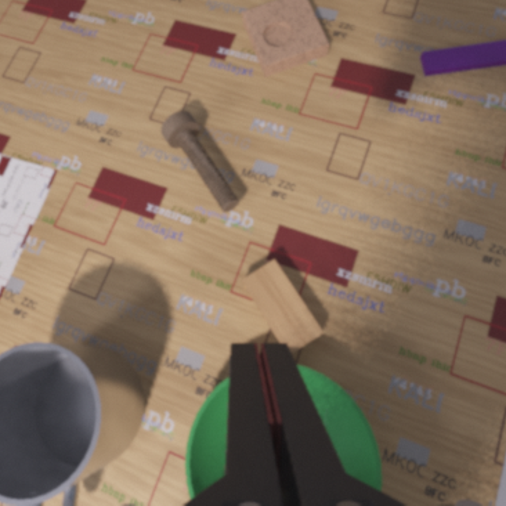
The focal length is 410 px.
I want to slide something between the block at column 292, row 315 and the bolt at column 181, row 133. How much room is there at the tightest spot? 2 inches
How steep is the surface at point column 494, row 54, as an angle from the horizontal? 2 deg
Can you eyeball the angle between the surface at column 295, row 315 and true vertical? 90 deg
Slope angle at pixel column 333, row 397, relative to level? 56 deg
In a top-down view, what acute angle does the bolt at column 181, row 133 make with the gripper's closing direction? 59 deg
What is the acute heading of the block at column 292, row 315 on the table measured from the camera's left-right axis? 58 deg
